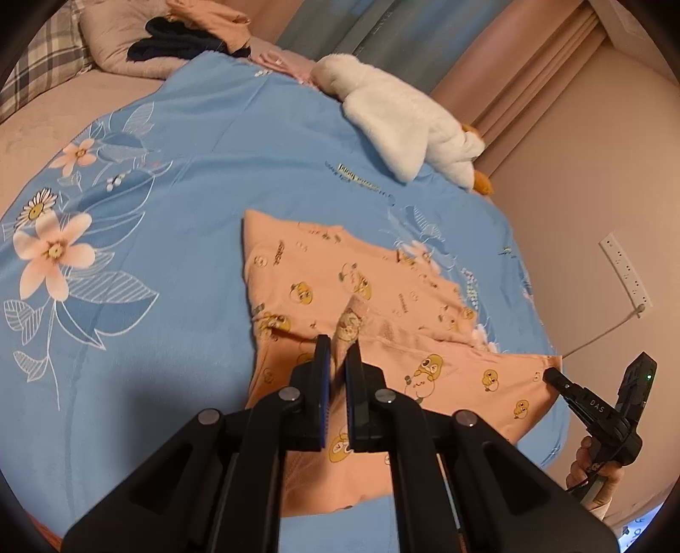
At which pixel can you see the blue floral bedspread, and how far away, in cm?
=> [169, 204], 23.6 centimetres
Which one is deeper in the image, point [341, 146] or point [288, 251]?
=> point [341, 146]
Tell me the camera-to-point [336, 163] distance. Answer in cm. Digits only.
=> 48.6
